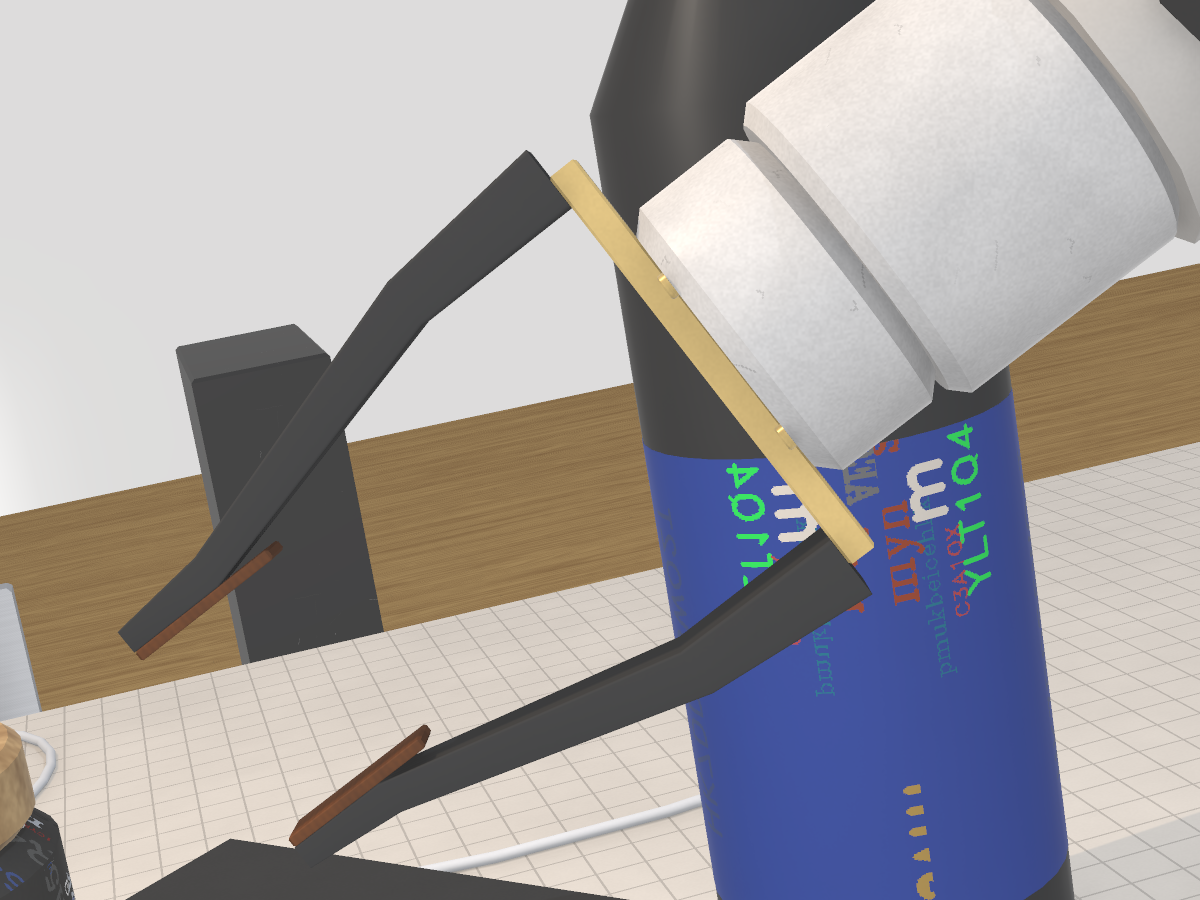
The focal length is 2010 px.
[INFO] the spot at pixel x=1040, y=758 depth: 47.0 centimetres
[INFO] distance camera to the spot at pixel x=682, y=662: 37.6 centimetres
[INFO] range the spot at pixel x=224, y=405 to the spot at pixel x=682, y=662: 178.2 centimetres
